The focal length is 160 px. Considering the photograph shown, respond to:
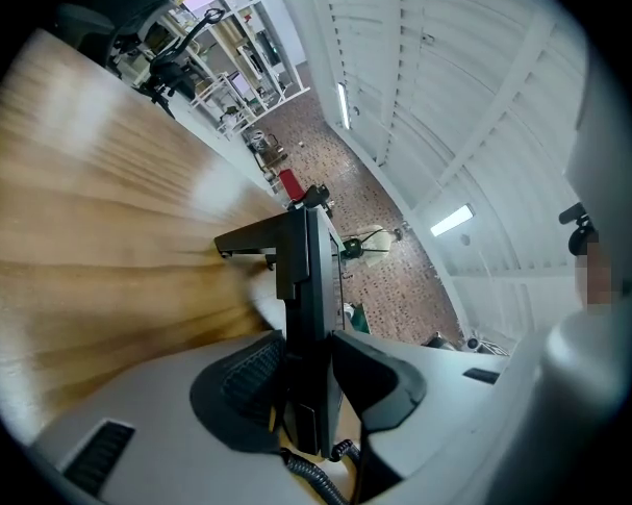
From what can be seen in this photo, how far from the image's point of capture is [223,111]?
6.704ft

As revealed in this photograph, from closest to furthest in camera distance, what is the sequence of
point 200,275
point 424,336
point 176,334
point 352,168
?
point 176,334, point 200,275, point 424,336, point 352,168

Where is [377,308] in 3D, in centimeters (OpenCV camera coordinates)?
(130.3, 119.7, 313.5)

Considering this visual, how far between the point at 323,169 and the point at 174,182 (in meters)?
4.222

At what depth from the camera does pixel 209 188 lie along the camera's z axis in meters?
0.164

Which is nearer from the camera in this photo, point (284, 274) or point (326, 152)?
point (284, 274)

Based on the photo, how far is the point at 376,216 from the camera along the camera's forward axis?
336.5cm

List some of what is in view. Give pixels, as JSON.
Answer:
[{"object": "handset", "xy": [310, 297]}]

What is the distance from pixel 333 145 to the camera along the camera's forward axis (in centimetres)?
378.1

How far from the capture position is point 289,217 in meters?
0.107

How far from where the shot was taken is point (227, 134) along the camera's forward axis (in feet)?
7.896

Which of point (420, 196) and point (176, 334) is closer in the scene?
point (176, 334)

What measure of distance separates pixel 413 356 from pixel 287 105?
7038 millimetres

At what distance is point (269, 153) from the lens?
12.976 ft

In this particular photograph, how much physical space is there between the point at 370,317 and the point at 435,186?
2.778 metres

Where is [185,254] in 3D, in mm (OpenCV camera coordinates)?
(-101, 2, 101)

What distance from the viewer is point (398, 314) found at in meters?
3.014

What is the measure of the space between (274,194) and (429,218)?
11.902ft
